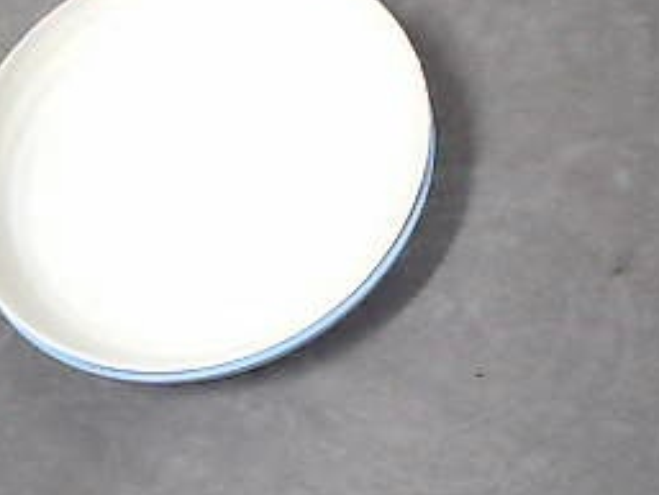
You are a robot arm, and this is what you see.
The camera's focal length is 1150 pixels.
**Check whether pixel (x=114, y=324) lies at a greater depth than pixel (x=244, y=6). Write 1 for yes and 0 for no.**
0

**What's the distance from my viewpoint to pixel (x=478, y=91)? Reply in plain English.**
Pixel (x=478, y=91) sits 51.3 centimeters from the camera.

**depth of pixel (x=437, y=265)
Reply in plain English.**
The depth of pixel (x=437, y=265) is 46.9 centimeters.

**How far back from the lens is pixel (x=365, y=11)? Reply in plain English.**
The range from the camera to pixel (x=365, y=11) is 50.1 centimeters.

